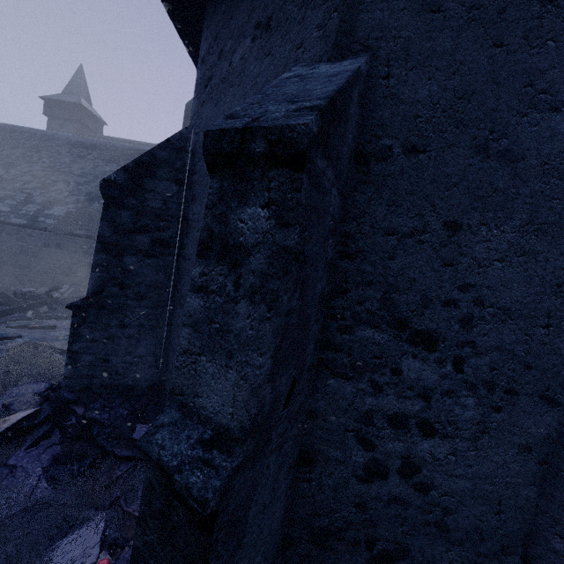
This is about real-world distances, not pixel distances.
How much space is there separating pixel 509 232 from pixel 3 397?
23.9 feet

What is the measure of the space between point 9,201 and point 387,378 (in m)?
19.2

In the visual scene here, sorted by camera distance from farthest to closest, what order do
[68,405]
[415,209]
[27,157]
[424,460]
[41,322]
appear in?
[27,157] → [41,322] → [68,405] → [424,460] → [415,209]

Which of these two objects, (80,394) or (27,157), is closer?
(80,394)

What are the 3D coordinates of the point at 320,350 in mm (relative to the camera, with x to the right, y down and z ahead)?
(340, 606, 2502)

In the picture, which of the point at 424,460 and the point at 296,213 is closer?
the point at 296,213

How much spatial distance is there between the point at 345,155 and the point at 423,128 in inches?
31.3

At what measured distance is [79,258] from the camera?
44.1ft

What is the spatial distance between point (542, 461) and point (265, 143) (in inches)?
141

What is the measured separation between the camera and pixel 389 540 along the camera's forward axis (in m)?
2.65

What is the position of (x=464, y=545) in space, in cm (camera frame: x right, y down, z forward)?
(172, 247, 265)

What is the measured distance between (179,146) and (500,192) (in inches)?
166

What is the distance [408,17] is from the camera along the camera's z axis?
7.40ft

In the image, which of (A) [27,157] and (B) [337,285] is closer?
(B) [337,285]

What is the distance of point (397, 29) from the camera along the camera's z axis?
2266 mm

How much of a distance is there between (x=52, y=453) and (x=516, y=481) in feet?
17.0

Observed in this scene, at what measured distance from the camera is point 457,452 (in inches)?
101

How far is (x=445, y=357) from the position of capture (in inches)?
98.2

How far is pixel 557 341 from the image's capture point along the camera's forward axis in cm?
247

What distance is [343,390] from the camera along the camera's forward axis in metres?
2.53

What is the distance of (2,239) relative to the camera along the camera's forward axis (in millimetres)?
13375

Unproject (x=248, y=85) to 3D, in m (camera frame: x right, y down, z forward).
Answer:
(-0.40, -2.33, 3.36)

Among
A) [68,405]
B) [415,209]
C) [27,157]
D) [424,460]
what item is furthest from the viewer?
[27,157]
